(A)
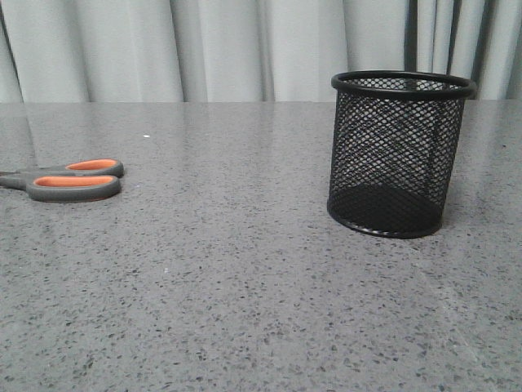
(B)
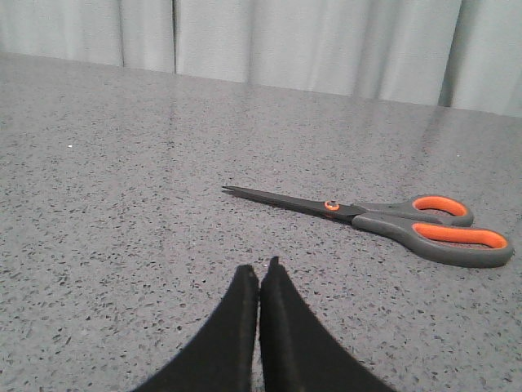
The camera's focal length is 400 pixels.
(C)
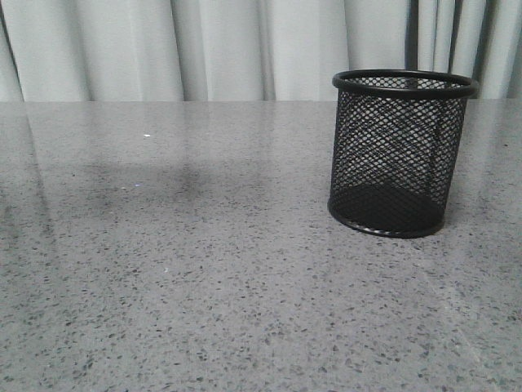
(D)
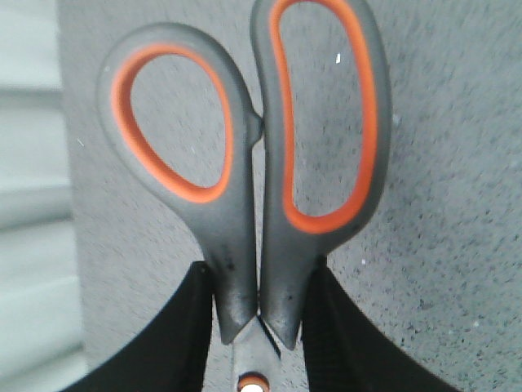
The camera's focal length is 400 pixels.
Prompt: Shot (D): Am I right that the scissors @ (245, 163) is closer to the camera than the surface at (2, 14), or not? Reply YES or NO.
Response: YES

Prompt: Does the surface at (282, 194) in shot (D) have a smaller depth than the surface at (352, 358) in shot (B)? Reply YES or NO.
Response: NO

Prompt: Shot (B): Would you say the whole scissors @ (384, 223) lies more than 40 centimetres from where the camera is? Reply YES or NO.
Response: NO

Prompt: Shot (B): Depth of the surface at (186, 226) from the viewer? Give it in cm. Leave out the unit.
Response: 25.5

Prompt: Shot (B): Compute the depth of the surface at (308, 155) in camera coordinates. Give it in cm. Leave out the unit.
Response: 38.4

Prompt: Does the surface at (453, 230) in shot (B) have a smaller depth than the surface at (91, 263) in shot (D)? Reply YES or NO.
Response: YES

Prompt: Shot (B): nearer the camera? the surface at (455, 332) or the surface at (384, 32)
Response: surface at (455, 332)

